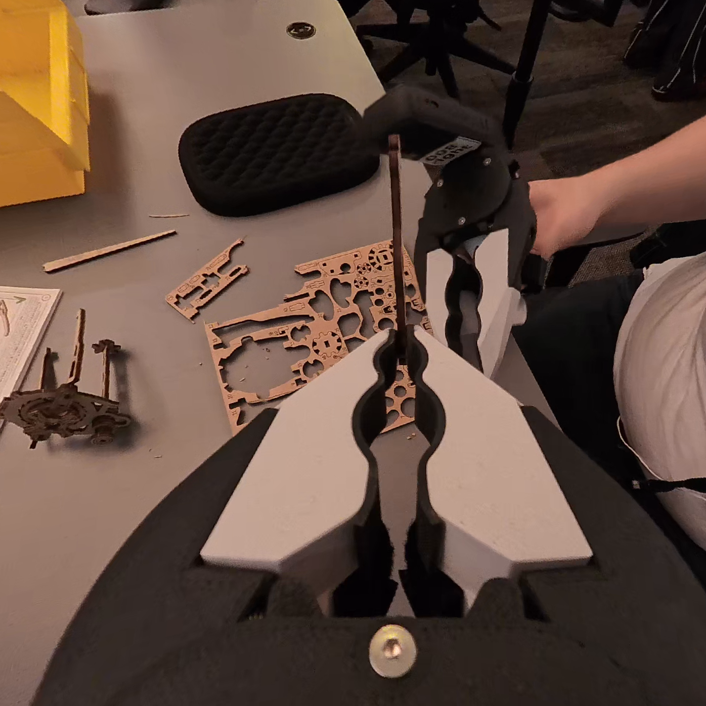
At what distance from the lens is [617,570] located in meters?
0.056

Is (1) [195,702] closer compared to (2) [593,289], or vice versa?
(1) [195,702]

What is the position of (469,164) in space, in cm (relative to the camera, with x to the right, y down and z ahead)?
(8.6, -13.4, 28.8)

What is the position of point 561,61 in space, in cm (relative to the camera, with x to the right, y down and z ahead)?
(91.2, -125.3, 169.2)

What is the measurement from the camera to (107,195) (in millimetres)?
415

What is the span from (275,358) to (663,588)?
30.1 cm

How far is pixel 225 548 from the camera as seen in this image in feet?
0.224

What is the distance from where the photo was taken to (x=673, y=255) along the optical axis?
0.503 m

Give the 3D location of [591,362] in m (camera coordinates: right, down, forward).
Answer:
(0.285, 0.011, 0.446)

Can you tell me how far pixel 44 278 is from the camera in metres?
0.375

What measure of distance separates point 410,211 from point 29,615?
0.408m

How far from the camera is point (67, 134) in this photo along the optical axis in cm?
37.3

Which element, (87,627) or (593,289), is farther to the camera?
(593,289)

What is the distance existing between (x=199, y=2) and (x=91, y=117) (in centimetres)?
29.5

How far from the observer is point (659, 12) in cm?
148.6

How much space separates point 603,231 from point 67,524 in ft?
1.749

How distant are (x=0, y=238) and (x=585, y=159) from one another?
1.697 meters

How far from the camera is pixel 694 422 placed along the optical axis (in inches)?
12.46

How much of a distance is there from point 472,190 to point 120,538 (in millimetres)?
330

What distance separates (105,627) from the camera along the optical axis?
0.060 m
